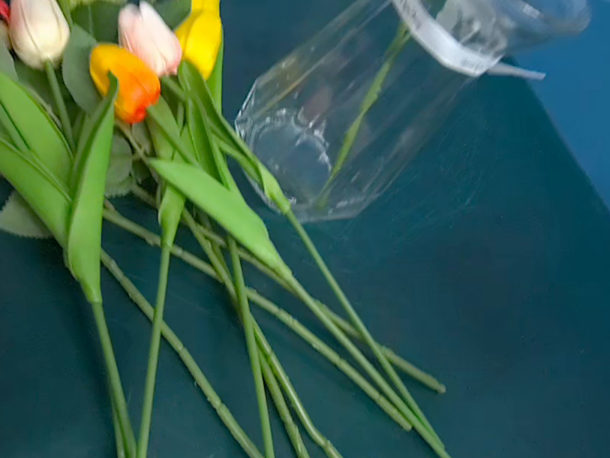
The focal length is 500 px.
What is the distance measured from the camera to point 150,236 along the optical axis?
0.28m

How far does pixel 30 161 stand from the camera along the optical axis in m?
0.22

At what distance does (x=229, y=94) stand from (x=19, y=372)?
0.744 feet

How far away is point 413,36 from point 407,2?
0.59 inches

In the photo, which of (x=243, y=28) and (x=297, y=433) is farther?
(x=243, y=28)

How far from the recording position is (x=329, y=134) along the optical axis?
0.30 metres

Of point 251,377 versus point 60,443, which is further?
point 251,377

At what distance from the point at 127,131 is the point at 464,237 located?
0.970 ft

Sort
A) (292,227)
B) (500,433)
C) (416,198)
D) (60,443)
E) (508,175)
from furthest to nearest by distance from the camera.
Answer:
1. (508,175)
2. (416,198)
3. (500,433)
4. (292,227)
5. (60,443)

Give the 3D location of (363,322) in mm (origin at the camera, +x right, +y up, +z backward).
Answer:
(34, -58, -356)

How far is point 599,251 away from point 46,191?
0.53 metres

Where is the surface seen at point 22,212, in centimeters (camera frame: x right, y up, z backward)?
(-14.7, 0.7, -23.6)

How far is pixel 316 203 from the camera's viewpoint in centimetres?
34.1

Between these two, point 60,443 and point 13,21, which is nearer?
point 60,443

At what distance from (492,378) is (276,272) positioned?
0.19m

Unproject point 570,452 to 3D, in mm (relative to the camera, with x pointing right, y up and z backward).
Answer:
(183, -150, -427)

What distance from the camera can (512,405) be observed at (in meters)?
0.41

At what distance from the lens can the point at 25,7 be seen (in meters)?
0.24

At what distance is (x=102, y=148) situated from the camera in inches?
9.21

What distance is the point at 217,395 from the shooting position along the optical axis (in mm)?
274

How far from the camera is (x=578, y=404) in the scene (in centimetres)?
45.6

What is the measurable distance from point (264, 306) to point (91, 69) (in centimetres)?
16.4

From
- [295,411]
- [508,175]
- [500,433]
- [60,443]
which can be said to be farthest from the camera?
[508,175]
